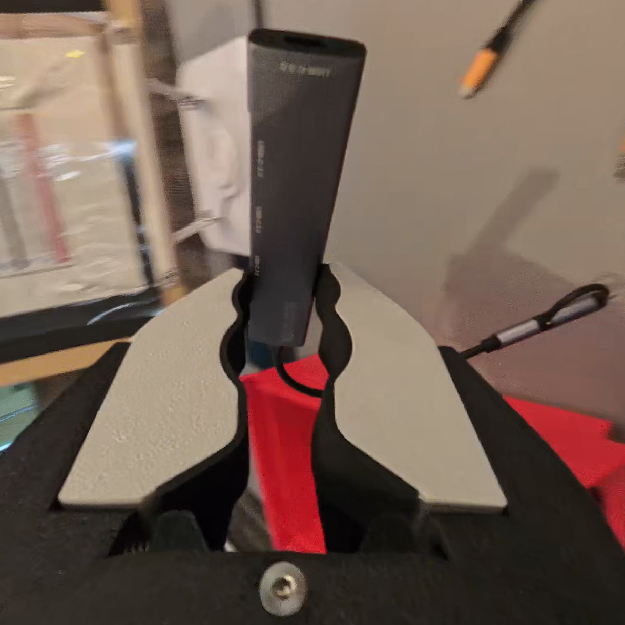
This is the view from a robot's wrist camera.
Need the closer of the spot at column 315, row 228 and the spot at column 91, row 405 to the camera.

In this photo, of the spot at column 315, row 228 and the spot at column 91, row 405, the one closer to the camera is the spot at column 91, row 405.

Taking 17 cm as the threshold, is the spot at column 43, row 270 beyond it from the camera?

Yes.

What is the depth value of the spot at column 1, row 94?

The camera sees the spot at column 1, row 94 at a depth of 28.9 cm.

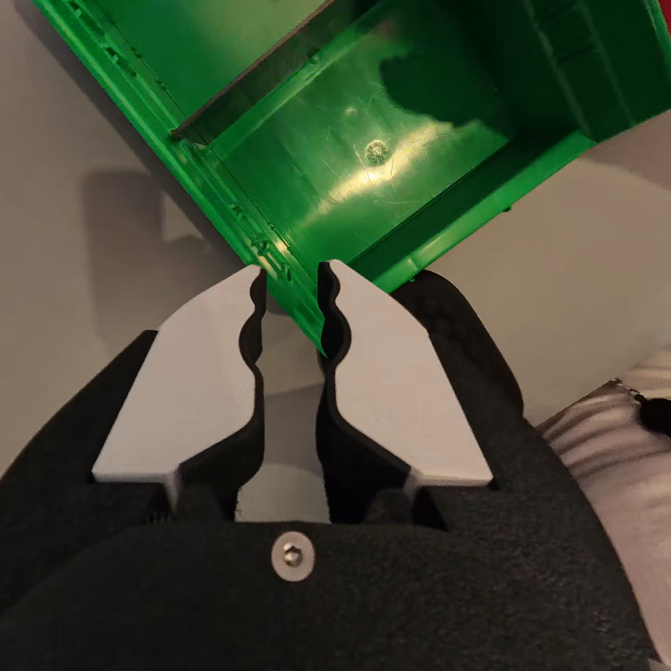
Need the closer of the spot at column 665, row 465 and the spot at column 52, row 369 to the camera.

In this photo, of the spot at column 665, row 465 and the spot at column 52, row 369, the one closer to the camera is the spot at column 52, row 369.

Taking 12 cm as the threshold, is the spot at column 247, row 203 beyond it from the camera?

Yes.

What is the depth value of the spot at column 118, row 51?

The camera sees the spot at column 118, row 51 at a depth of 16.4 cm.

